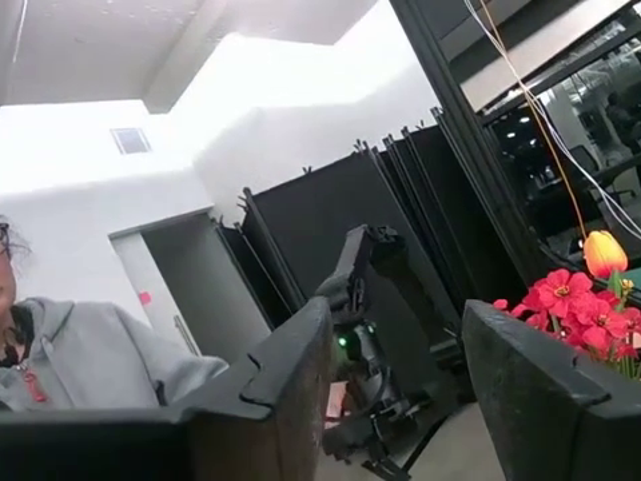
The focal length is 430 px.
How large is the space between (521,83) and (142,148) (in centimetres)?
316.3

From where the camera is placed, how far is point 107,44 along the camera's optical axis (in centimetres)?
315.8

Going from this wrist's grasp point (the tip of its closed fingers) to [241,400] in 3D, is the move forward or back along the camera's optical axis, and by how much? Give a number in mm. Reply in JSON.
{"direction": "back", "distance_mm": 47}

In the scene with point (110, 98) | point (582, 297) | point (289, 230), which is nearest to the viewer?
point (582, 297)

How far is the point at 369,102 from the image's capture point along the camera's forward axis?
327.8cm

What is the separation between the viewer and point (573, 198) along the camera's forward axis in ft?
10.555

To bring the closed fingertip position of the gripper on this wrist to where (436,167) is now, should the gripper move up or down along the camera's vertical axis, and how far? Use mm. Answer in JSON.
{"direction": "up", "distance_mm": 515}

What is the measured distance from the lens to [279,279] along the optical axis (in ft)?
8.758

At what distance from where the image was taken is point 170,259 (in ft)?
12.203

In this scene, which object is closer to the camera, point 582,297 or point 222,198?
point 582,297

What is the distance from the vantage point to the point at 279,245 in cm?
254.1

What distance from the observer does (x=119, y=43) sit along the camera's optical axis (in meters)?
3.196

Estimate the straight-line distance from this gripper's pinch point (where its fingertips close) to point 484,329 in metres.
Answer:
0.024

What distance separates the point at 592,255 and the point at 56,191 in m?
3.650

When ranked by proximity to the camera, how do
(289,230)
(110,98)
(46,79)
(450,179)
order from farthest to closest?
(110,98)
(46,79)
(450,179)
(289,230)

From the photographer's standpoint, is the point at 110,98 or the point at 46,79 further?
the point at 110,98

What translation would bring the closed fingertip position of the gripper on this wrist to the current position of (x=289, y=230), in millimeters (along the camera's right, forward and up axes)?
(-197, 2464, 77)

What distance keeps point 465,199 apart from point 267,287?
146.3 cm

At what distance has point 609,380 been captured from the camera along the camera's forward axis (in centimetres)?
6.1

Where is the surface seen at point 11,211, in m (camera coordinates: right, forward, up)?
(-2.071, 3.113, 0.194)

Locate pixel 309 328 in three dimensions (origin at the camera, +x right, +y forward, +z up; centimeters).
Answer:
(-0.2, 8.7, -1.8)

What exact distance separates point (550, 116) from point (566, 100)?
0.536 feet

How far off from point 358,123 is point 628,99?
2.051 m

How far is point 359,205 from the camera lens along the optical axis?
272.4cm

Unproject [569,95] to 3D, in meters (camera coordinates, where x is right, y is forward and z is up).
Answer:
(1.968, 3.226, 1.148)

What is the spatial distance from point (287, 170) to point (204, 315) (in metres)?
1.369

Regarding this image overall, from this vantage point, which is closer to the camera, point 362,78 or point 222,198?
point 362,78
